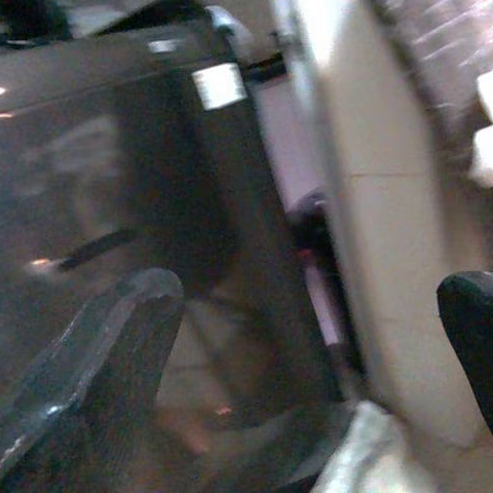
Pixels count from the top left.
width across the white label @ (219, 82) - 0.050 m
